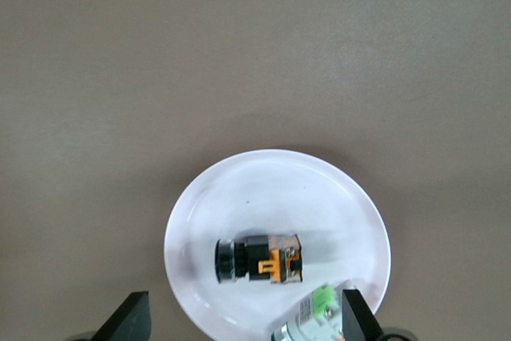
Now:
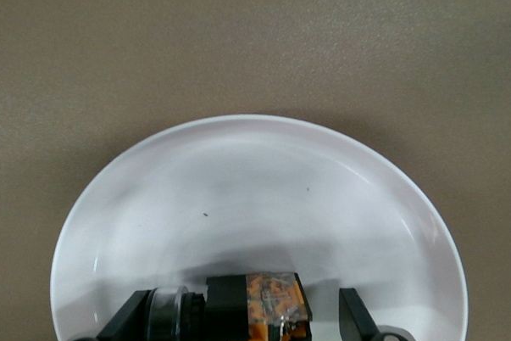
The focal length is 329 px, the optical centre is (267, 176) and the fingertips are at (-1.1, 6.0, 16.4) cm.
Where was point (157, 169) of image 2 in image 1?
[221, 177]
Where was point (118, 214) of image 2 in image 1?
[200, 200]
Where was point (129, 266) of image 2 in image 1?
[203, 230]
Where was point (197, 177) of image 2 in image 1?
[242, 182]
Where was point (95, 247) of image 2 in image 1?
[187, 218]
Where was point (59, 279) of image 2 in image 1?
[170, 232]
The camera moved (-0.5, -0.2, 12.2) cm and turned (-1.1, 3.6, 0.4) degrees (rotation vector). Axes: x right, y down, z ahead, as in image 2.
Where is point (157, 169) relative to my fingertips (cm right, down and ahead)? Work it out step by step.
Same point in image 1: (221, 177)
Lens distortion: small
With the camera's turn undone = (221, 177) rotated by (1.1, -3.6, -0.4) degrees = (200, 171)
Shift in x = 200 − 157 = 43 px
Pixels from centre = 200 − 267 = -67 px
Depth = (focal length × move right − pixels from centre × move ahead) ÷ shift = (329 × (-0.5) − (-67) × 12.2) ÷ 43 = (-164.5 − (-817.4)) ÷ 43 = 652.9 ÷ 43 = 15.2 cm
Right of the camera = (x − centre x) × depth ÷ focal length = (157 − 267) × 15.2 ÷ 329 = -5.1 cm
Down from the camera = (y − centre y) × depth ÷ focal length = (169 − 176) × 15.2 ÷ 329 = -0.3 cm
Offset = (right, down, depth) − fingertips = (-5.1, -0.3, 15.2) − (-1.1, 6.0, 16.4) = (-4.0, -6.3, -1.2) cm
Would closing now pinch that exact spot? no
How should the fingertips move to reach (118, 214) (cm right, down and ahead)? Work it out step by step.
Same point in image 1: (200, 200)
Lens distortion: small
With the camera's turn undone = (200, 200) rotated by (1.1, -3.6, -0.4) degrees = (178, 195)
Shift in x = 178 − 118 = 60 px
Pixels from centre = 178 − 267 = -89 px
Depth = (focal length × move right − pixels from centre × move ahead) ÷ shift = (329 × (-0.5) − (-89) × 12.2) ÷ 60 = (-164.5 − (-1085.8)) ÷ 60 = 921.3 ÷ 60 = 15.4 cm
Right of the camera = (x − centre x) × depth ÷ focal length = (118 − 267) × 15.4 ÷ 329 = -7.0 cm
Down from the camera = (y − centre y) × depth ÷ focal length = (214 − 176) × 15.4 ÷ 329 = 1.8 cm
Offset = (right, down, depth) − fingertips = (-7.0, 1.8, 15.4) − (-1.1, 6.0, 16.4) = (-5.9, -4.2, -1.0) cm
Would closing now pinch that exact spot? no
